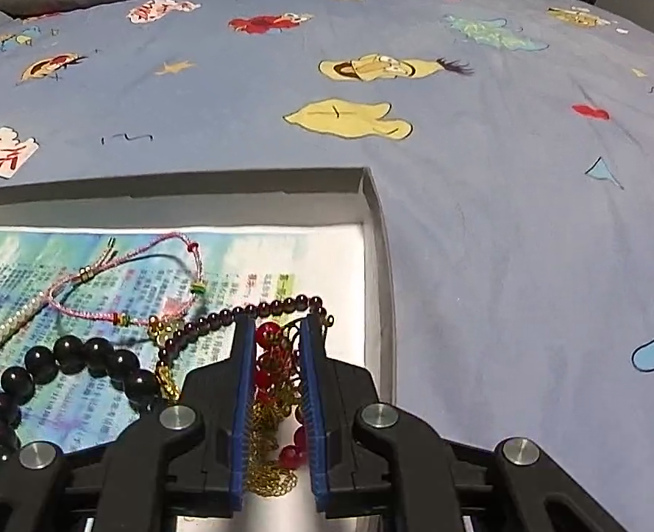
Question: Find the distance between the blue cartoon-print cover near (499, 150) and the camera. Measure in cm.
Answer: 29.8 cm

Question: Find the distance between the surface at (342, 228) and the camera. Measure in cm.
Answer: 23.4 cm

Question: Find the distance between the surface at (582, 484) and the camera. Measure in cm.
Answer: 12.9 cm

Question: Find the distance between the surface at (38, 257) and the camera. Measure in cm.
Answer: 23.1 cm

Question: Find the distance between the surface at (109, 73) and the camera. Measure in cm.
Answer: 48.4 cm

